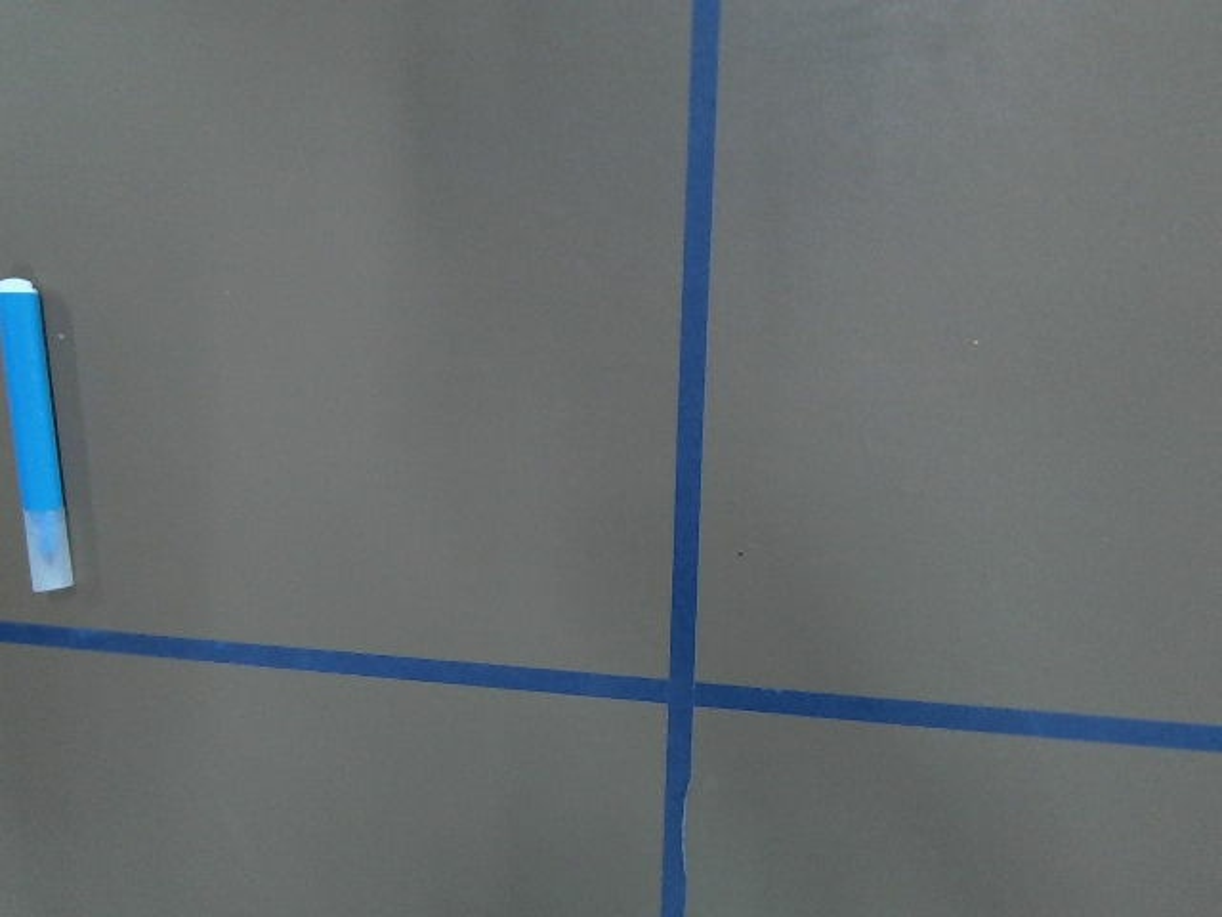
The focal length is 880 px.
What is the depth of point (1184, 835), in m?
0.32
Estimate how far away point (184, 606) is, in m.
0.39
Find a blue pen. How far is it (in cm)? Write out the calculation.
Location: (31, 411)
Endpoints: (16, 280), (52, 589)
Apparent size = √((52 - 16)² + (589 - 280)²) = 311 px
Real size ≈ 13.4 cm
Distance = focal length × real size / apparent size = 880 × 13.4 / 311 = 37.9 cm
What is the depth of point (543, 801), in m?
0.37
